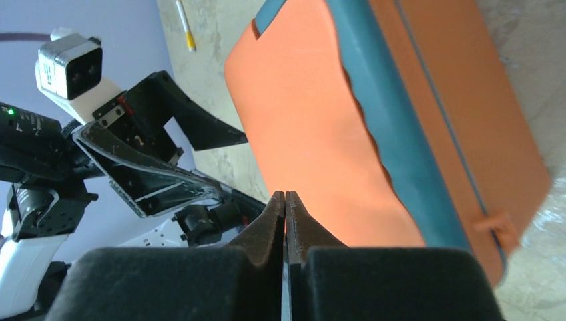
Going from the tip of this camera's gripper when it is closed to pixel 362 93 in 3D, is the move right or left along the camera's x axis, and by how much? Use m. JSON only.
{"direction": "right", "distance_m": 0.038}

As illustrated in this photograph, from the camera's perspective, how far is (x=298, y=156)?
20.6 cm

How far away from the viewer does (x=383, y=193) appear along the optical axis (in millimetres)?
155

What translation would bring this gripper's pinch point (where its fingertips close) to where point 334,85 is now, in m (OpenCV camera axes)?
(0.027, -0.059, 0.007)

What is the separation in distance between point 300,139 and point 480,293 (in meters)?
0.169

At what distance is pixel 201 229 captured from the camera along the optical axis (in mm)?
586

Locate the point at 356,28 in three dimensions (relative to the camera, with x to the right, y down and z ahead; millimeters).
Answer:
(32, -65, 137)

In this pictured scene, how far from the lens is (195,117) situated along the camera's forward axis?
32.4 cm

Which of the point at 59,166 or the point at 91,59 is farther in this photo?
the point at 59,166

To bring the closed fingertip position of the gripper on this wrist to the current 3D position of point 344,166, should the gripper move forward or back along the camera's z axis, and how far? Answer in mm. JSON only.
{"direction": "forward", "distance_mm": 23}

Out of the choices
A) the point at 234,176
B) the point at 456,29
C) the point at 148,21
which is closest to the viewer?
the point at 456,29

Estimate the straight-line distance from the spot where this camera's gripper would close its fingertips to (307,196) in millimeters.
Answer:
66

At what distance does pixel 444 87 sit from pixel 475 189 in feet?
0.188

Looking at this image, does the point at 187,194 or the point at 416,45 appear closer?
the point at 416,45

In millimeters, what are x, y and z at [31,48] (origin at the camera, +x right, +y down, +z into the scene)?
(-560, -254, 623)

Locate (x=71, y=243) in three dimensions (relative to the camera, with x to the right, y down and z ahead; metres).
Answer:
(-0.554, 0.198, 0.729)

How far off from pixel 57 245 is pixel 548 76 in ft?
1.764

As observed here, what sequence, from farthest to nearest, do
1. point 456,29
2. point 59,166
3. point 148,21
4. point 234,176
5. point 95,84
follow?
point 148,21 > point 234,176 > point 59,166 > point 95,84 > point 456,29

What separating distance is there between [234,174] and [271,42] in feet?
1.671

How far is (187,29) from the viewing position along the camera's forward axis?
0.624 meters

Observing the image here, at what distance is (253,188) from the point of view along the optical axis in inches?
24.36

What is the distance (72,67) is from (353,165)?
0.764ft

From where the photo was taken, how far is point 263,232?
90 mm

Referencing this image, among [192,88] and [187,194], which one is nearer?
[187,194]

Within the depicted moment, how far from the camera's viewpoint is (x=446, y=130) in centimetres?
14.9

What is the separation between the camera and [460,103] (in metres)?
0.165

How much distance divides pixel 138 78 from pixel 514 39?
0.793 meters
